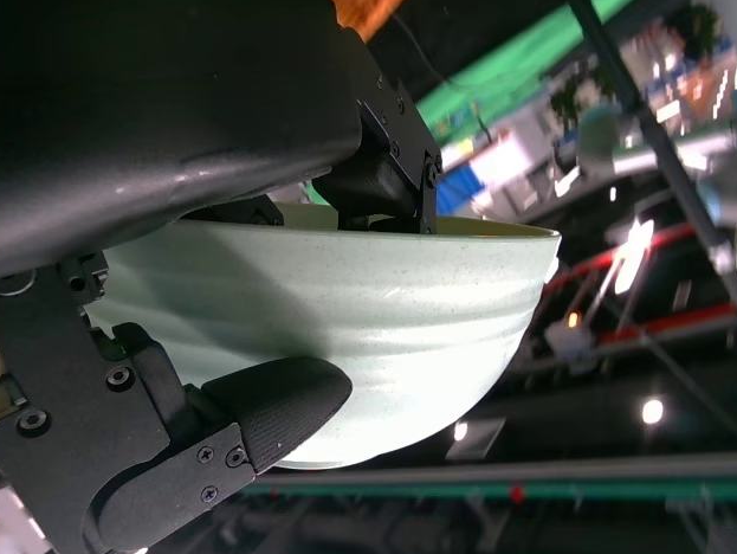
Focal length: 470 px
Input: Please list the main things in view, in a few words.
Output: Black gripper, pale bowl, ceiling lights, pipes
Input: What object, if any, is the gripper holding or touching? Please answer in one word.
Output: Bowl
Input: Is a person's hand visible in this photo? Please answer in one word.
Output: No
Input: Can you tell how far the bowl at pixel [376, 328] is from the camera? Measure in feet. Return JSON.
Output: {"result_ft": 0.4}
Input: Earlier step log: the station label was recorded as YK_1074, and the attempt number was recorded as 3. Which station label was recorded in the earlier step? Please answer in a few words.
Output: YK_1074
